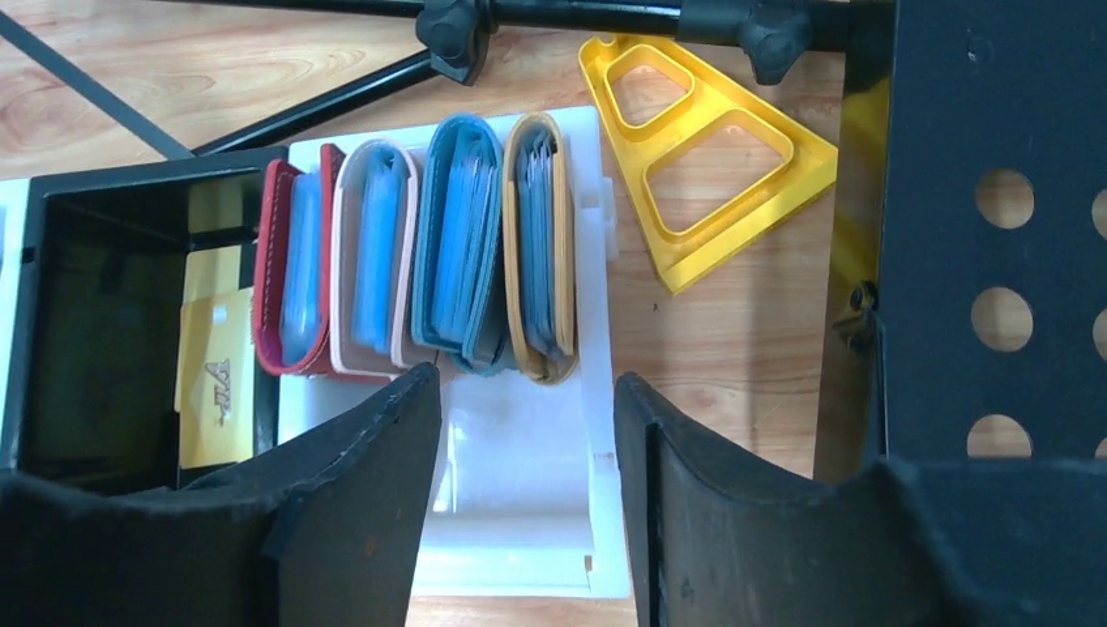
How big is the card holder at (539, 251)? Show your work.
Physical size ≈ 8.8 cm
Edge pixels: (535, 114), (542, 381)
Size in the image = √((542 − 535)² + (381 − 114)²) = 267 px
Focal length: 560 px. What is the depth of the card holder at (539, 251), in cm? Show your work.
Depth = focal length × physical size ÷ size in the image = 560 × 8.8 ÷ 267 = 18.5 cm
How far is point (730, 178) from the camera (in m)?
0.26
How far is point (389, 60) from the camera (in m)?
0.30
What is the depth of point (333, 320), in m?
0.17
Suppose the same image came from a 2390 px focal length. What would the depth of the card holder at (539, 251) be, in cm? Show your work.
Depth = focal length × physical size ÷ size in the image = 2390 × 8.8 ÷ 267 = 78.8 cm
